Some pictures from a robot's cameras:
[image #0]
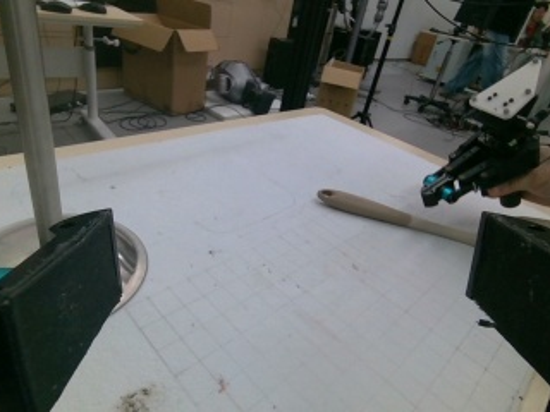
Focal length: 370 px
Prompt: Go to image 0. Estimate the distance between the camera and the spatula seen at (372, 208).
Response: 47.2 cm.

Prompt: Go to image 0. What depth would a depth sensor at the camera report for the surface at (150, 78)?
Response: 228.7 cm.

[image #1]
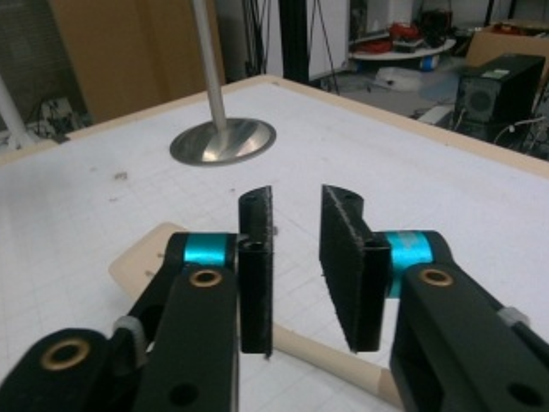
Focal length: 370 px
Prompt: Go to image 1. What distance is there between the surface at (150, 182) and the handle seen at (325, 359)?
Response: 30.0 cm.

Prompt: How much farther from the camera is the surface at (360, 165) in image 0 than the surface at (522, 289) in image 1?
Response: 35.3 cm.

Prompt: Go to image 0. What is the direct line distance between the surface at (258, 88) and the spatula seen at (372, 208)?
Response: 226.3 cm.

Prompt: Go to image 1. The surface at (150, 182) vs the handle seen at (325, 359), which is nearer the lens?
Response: The handle seen at (325, 359).

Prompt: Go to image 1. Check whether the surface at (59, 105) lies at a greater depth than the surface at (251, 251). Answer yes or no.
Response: Yes.

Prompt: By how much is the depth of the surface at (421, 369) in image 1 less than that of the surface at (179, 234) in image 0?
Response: 31.0 cm.

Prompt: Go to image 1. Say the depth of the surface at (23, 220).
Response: 39.6 cm.

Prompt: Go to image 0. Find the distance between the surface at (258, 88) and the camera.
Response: 257.0 cm.

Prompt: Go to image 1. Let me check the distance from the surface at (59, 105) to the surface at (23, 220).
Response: 216.4 cm.

